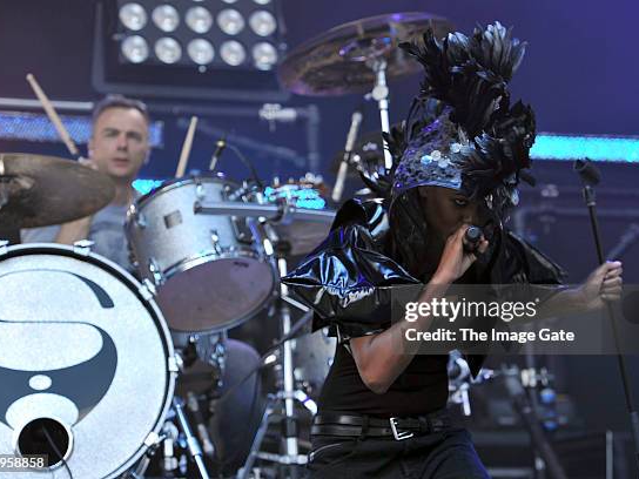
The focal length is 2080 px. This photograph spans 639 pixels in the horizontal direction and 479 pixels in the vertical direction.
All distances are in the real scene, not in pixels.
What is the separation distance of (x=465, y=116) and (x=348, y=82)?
5.20 metres

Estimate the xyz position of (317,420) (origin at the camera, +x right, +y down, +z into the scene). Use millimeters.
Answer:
(-5, 543, 6228)

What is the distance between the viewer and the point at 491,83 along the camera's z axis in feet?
19.7

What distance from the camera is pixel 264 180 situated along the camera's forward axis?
1436 centimetres

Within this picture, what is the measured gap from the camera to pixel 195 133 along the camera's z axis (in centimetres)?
1423

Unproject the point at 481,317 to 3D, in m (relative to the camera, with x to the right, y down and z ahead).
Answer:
(0.46, 0.22, 5.97)

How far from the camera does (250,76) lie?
46.6 ft

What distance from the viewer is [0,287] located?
723cm

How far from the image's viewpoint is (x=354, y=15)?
47.4 ft

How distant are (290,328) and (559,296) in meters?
4.09

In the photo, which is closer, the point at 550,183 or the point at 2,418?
the point at 2,418

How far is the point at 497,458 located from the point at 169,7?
3.71m

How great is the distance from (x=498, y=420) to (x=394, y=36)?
3.34 m

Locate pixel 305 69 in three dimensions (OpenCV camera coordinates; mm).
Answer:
(-70, -882, 10812)

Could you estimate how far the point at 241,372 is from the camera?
10783 millimetres

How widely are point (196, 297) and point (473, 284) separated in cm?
320

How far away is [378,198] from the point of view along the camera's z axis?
666 cm

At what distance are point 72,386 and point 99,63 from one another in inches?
277

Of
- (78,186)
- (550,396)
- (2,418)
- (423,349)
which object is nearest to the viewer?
(423,349)

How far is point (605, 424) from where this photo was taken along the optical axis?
42.8 ft

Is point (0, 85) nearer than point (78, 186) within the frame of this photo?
No

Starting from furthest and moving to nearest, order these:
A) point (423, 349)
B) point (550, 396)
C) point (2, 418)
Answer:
point (550, 396)
point (2, 418)
point (423, 349)
